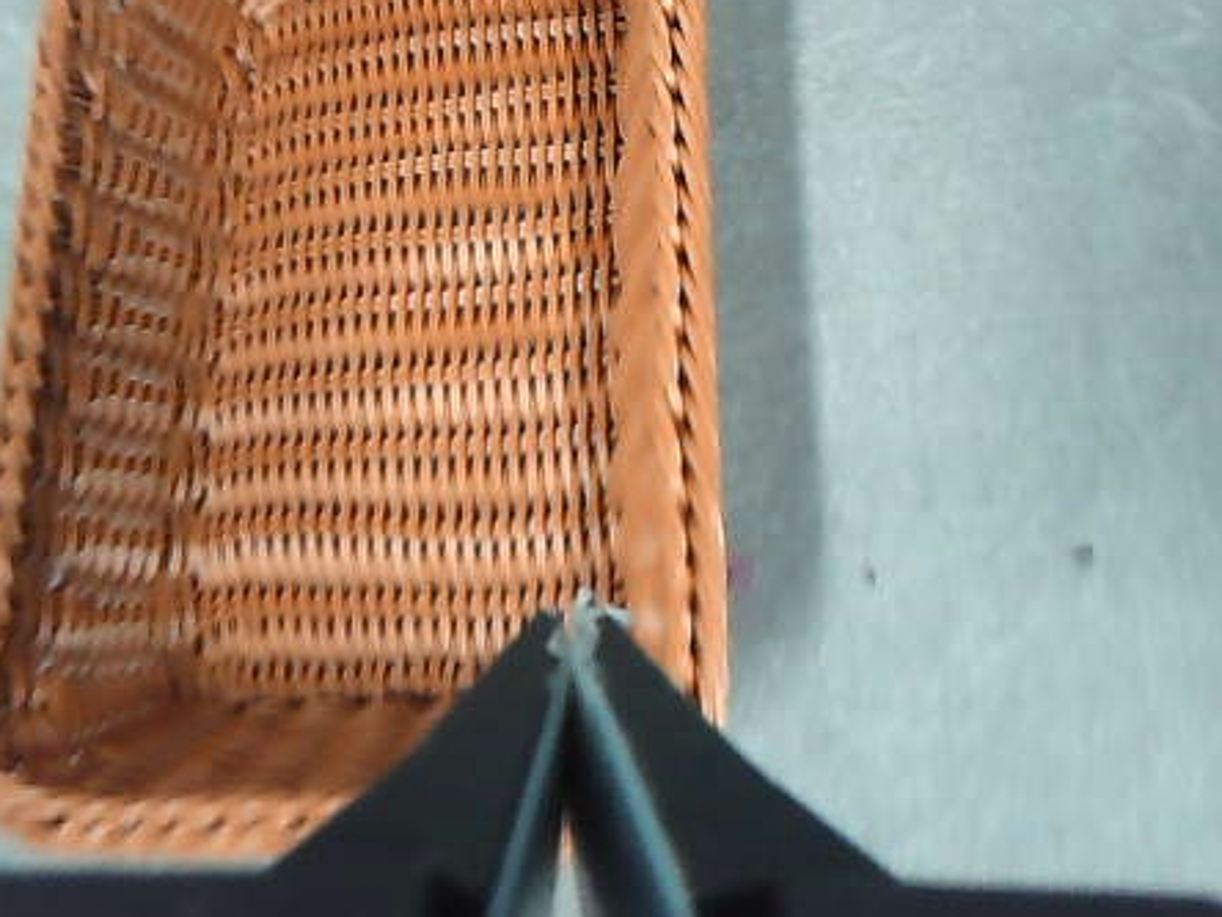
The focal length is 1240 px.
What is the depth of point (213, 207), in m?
0.387
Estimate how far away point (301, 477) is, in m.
0.359
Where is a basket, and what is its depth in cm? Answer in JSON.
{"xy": [359, 381], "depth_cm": 36.2}
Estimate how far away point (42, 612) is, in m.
0.318
